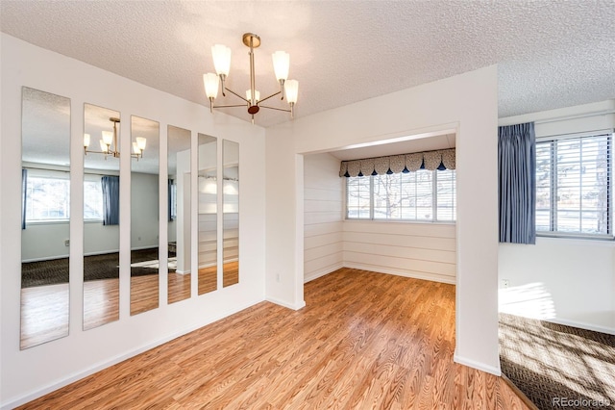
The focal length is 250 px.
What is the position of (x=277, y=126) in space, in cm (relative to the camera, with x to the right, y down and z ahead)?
(-44, -115, 364)

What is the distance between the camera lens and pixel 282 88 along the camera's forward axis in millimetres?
1557

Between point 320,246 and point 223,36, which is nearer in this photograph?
point 223,36

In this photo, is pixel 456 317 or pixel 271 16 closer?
pixel 271 16

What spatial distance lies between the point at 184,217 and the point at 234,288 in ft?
3.86

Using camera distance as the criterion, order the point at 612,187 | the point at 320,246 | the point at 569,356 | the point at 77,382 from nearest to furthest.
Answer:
1. the point at 77,382
2. the point at 569,356
3. the point at 612,187
4. the point at 320,246

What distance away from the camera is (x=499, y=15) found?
1.58 metres

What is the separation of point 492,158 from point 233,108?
2.76 metres

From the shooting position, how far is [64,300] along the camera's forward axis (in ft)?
6.57

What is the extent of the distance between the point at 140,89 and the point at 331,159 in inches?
142

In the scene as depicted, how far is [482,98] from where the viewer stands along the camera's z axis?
2.15m

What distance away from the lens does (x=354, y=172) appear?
547cm

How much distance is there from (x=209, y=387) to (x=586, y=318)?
410 centimetres

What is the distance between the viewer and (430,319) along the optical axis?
3074mm

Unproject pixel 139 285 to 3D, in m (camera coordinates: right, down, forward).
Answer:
(-1.64, 0.78, 2.43)

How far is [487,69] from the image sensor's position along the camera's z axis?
213cm

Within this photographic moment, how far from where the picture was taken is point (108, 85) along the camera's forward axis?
2.22 m

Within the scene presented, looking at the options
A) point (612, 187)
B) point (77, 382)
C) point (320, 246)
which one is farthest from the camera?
point (320, 246)

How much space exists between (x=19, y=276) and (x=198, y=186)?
1.57 metres

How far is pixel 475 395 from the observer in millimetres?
1855

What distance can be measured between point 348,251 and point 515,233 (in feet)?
10.00

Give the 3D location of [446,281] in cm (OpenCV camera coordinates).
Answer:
(249, 137, 446)

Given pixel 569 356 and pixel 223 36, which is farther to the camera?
pixel 569 356
